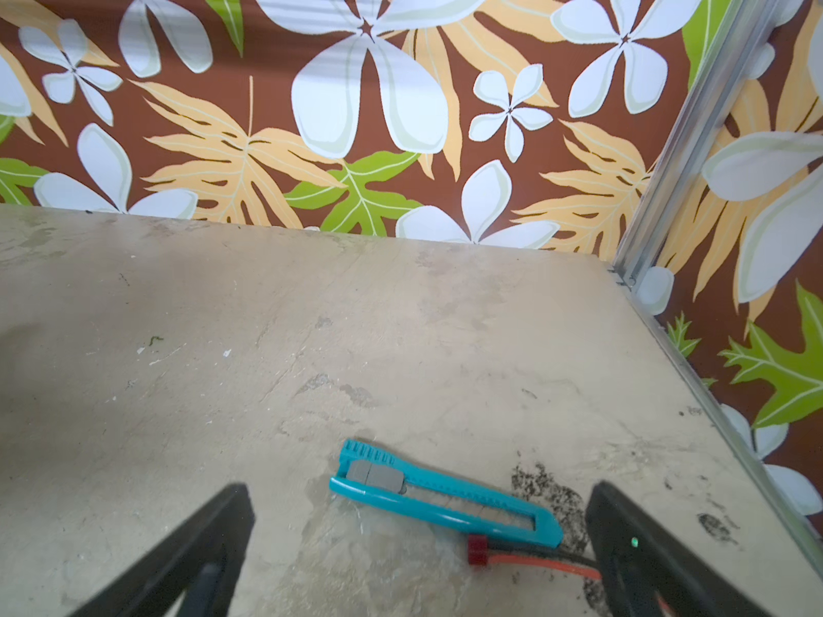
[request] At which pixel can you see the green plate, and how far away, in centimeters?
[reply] I don't see a green plate.
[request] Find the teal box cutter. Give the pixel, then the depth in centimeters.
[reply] (439, 494), 21.7 cm
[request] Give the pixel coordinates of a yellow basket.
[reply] I'd need a view that shows the yellow basket, and this one doesn't.
